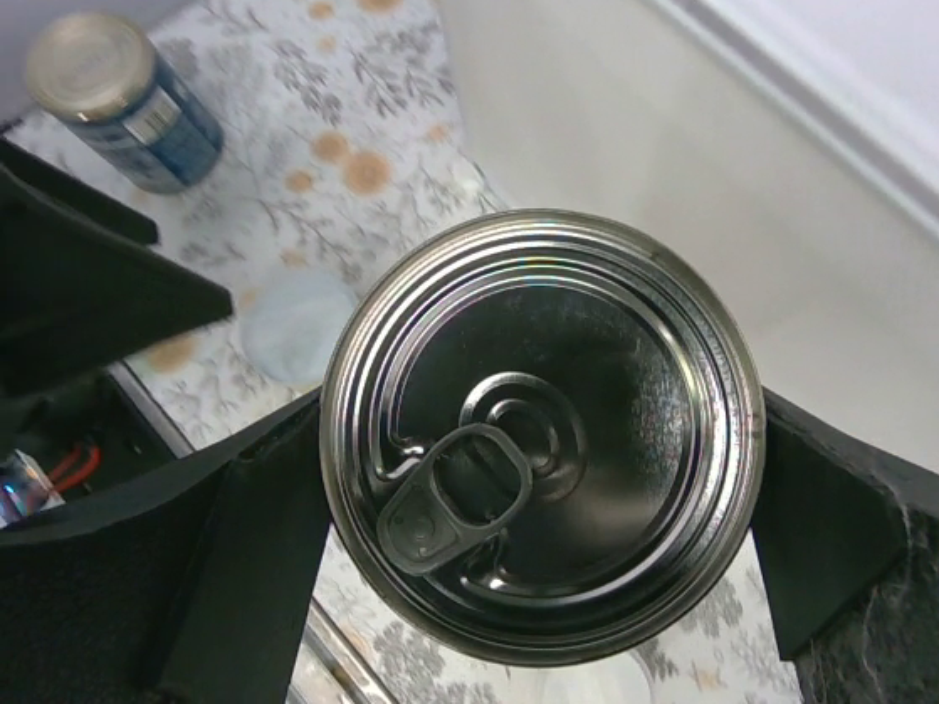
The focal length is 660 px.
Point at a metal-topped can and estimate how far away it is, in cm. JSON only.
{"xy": [543, 414], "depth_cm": 11.8}
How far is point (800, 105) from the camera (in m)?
0.203
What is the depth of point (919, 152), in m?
0.193
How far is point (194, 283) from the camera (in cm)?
23.6
